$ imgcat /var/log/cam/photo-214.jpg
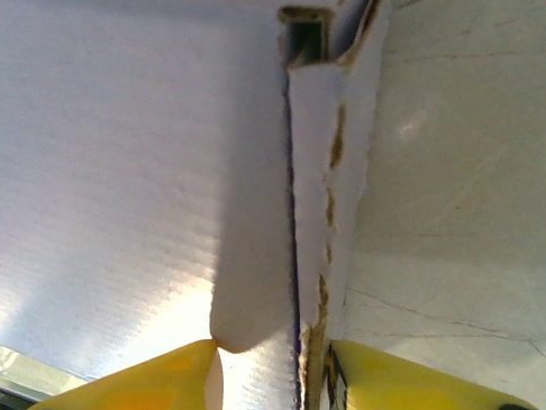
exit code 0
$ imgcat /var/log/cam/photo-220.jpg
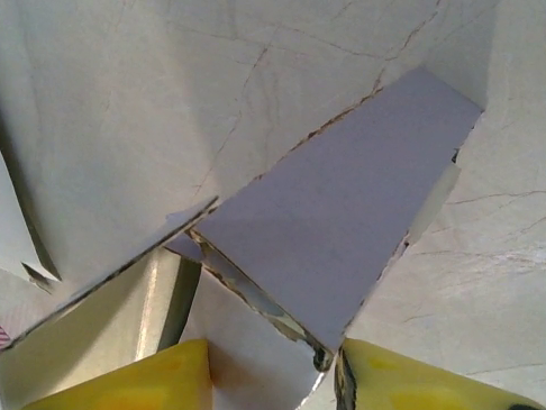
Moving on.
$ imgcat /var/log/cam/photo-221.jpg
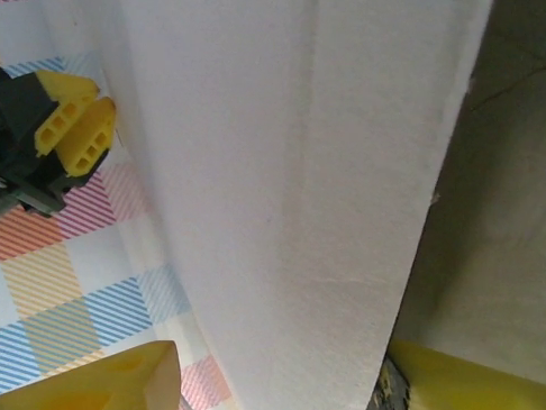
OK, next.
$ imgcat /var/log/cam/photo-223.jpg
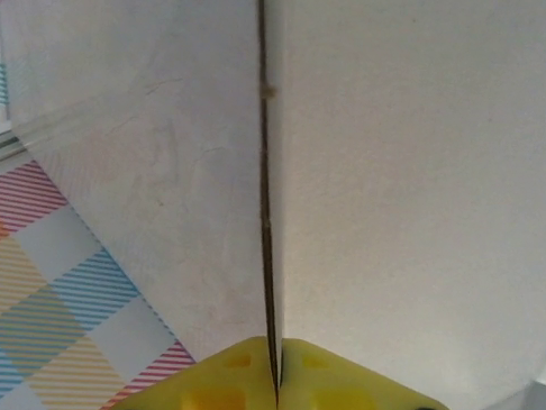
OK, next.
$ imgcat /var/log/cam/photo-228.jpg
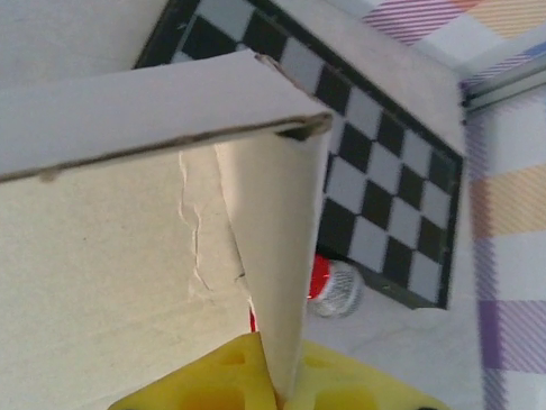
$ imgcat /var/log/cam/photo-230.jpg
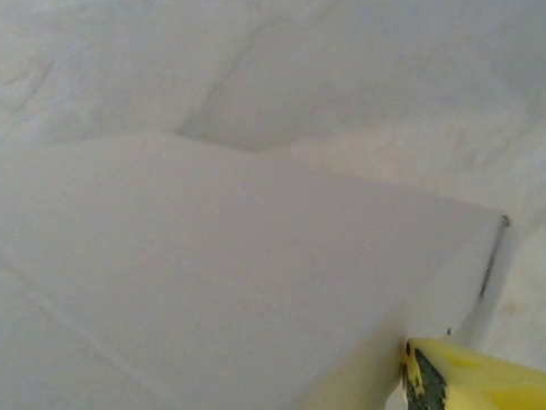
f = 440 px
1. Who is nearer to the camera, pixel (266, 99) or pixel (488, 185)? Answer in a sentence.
In the comparison between pixel (266, 99) and pixel (488, 185), the closer to the camera is pixel (488, 185).
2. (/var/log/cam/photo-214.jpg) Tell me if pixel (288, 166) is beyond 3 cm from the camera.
yes
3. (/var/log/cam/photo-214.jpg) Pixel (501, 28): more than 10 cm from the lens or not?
no
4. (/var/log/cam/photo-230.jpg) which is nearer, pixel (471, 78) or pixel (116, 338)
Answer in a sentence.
Depth-wise, of pixel (471, 78) and pixel (116, 338), the nearer is pixel (116, 338).
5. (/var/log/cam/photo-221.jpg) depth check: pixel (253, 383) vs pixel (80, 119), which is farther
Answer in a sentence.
Of pixel (253, 383) and pixel (80, 119), the more distant from the viewpoint is pixel (80, 119).
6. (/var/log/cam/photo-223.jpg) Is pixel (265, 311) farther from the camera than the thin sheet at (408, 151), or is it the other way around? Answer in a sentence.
Of pixel (265, 311) and the thin sheet at (408, 151), the one sitting further away is pixel (265, 311).
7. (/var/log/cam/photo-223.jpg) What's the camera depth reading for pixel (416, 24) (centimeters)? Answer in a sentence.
The image puts pixel (416, 24) at a depth of 17.9 cm.
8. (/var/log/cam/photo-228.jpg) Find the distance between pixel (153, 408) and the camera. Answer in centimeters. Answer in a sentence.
The distance from the camera to pixel (153, 408) is 6.5 cm.
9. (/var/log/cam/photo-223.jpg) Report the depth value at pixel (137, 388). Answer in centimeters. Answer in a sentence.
The estimated depth of pixel (137, 388) from the camera is 59.5 cm.
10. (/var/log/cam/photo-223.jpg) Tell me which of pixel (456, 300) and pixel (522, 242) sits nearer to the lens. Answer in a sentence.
The nearer to the camera, of pixel (456, 300) and pixel (522, 242), is pixel (522, 242).
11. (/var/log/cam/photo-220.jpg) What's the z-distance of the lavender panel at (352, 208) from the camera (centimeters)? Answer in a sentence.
The image puts the lavender panel at (352, 208) at a depth of 9.8 cm.
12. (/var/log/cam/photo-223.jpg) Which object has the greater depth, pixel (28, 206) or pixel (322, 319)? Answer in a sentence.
Of pixel (28, 206) and pixel (322, 319), the one sitting further away is pixel (28, 206).
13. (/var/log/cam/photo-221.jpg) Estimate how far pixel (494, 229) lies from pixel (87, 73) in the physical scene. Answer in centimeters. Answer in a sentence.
The segment joining pixel (87, 73) and pixel (494, 229) has a length of 44.3 cm.
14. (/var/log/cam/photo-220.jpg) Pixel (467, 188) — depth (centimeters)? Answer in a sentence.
Pixel (467, 188) has a depth from the camera of 17.9 cm.
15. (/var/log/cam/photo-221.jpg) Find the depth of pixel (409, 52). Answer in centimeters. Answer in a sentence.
Pixel (409, 52) sits 8.1 cm from the camera.
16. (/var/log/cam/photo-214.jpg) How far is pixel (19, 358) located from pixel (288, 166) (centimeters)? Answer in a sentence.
The actual distance between pixel (19, 358) and pixel (288, 166) is close to 32.9 cm.
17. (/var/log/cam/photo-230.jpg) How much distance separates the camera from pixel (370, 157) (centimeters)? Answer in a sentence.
Along the camera's viewing axis, pixel (370, 157) is 21.4 cm out.
